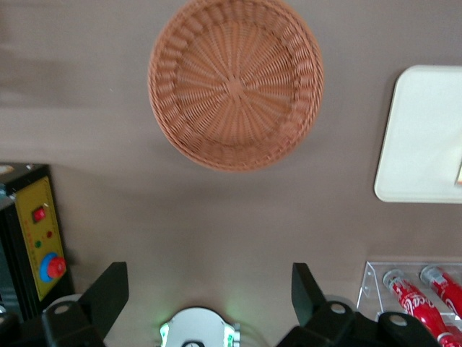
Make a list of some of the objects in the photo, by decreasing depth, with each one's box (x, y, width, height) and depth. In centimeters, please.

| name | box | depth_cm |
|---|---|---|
| clear plastic container | [357, 262, 105, 69] | 68.4 |
| red Coca-Cola bottle | [420, 265, 42, 52] | 57.2 |
| white plastic tray | [375, 66, 87, 137] | 56.5 |
| red Coca-Cola bottle | [383, 270, 79, 77] | 55.4 |
| black yellow control box | [0, 163, 74, 158] | 52.4 |
| round wicker basket | [148, 0, 175, 171] | 50.5 |

